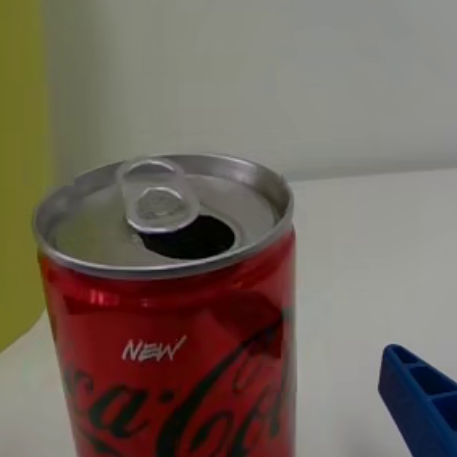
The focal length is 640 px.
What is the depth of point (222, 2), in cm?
34.7
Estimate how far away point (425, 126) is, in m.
0.378
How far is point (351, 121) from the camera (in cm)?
37.7
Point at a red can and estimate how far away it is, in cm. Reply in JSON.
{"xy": [171, 320], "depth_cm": 10.9}
